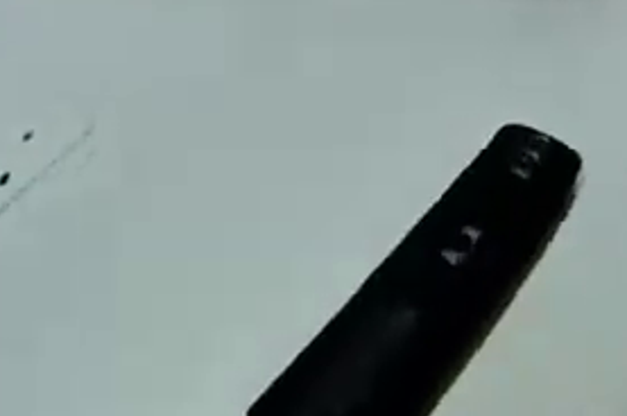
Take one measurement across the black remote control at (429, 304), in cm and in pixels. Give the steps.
Physical size ≈ 4.2 cm
Edges: (383, 263), (476, 346)
Size in the image = √((476 − 383)² + (346 − 263)²) = 125 px
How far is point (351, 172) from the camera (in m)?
0.207
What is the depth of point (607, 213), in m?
0.185
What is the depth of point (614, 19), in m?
0.277
